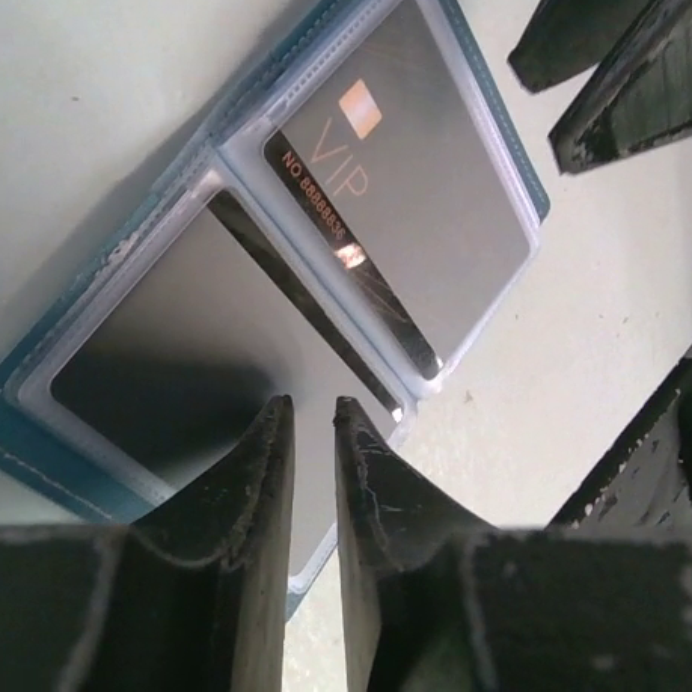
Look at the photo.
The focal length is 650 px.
Starting at the middle of the photo, does the path to the plain grey card seen at <190, 330> head away from or towards the left border?
=> Towards
Should a planner that only sees the right half of the picture be able to grasp the plain grey card seen at <190, 330>?
=> No
